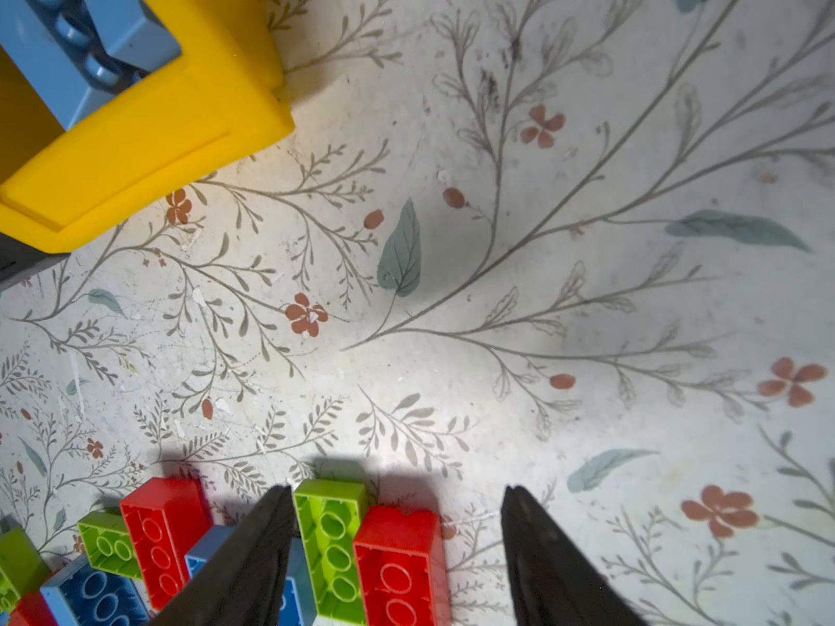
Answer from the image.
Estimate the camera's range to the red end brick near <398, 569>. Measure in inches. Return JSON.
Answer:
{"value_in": 6}
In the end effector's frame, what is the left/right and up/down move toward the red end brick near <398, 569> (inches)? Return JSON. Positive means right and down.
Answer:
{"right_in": 0, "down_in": 3}
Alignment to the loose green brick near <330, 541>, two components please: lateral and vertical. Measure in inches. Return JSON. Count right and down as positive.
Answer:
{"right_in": -1, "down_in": 3}
